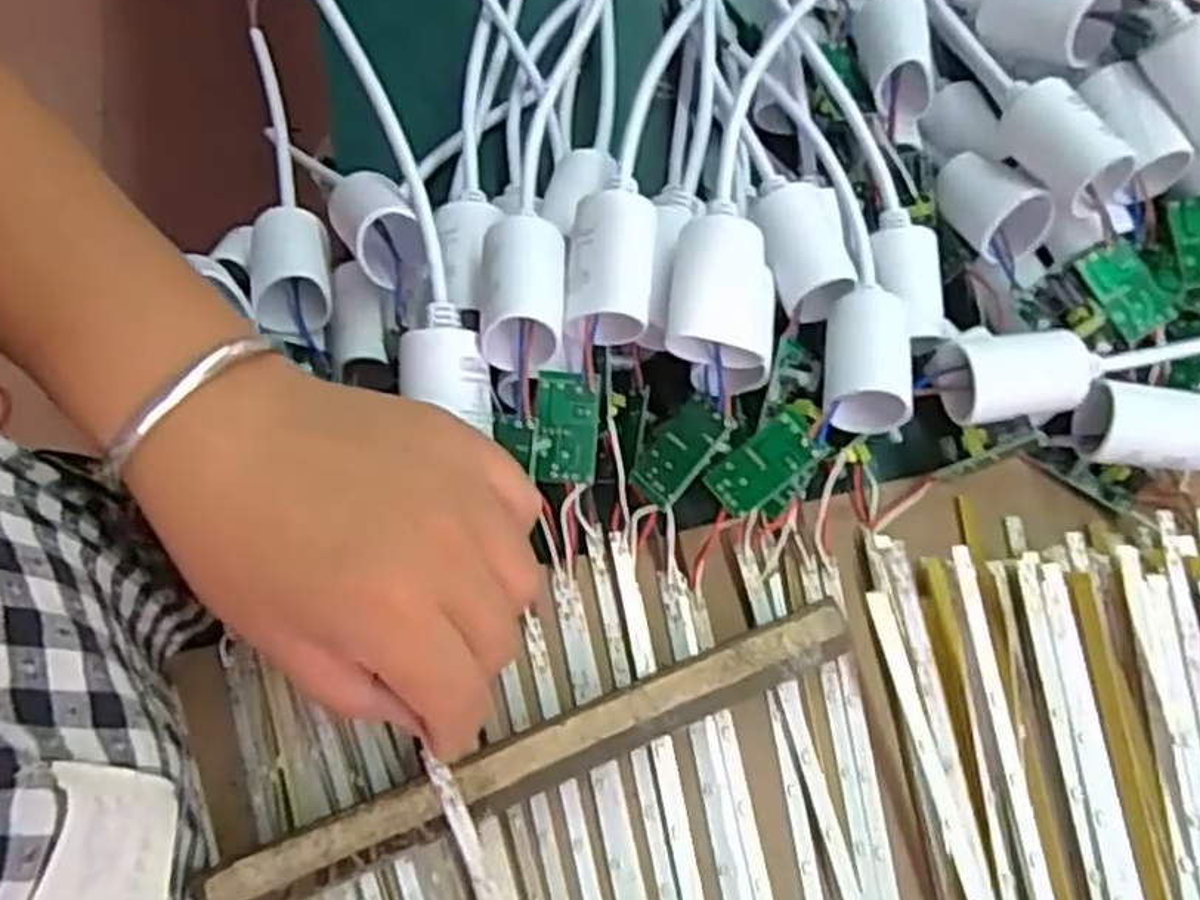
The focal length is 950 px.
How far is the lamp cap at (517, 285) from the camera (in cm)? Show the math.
Opposite edges: (526, 214), (518, 371)
True size ≈ 5.1 cm
Size in pixels = √((526 − 518)² + (371 − 214)²) = 157 px
Distance = focal length × true size / size in pixels = 950 × 5.1 / 157 = 30.9 cm
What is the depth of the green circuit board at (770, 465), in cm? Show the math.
Opposite edges: (712, 494), (816, 410)
True size ≈ 4.5 cm
Size in pixels = √((816 − 712)² + (494 − 410)²) = 134 px
Distance = focal length × true size / size in pixels = 950 × 4.5 / 134 = 31.9 cm
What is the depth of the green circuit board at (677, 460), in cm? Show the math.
Opposite edges: (717, 406), (639, 494)
True size ≈ 4.0 cm
Size in pixels = √((717 − 639)² + (494 − 406)²) = 118 px
Distance = focal length × true size / size in pixels = 950 × 4.0 / 118 = 32.2 cm
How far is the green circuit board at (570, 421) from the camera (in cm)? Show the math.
Opposite edges: (568, 372), (564, 485)
True size ≈ 3.8 cm
Size in pixels = √((568 − 564)² + (485 − 372)²) = 113 px
Distance = focal length × true size / size in pixels = 950 × 3.8 / 113 = 31.9 cm
